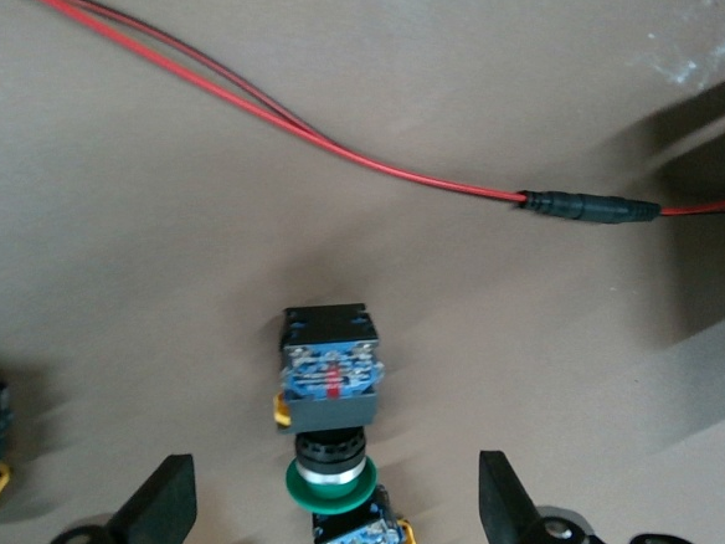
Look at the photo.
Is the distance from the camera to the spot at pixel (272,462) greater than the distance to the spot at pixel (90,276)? Yes
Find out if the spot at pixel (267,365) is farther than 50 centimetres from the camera No
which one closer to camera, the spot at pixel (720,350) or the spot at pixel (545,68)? spot at pixel (545,68)
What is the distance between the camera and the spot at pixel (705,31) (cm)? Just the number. 17.3
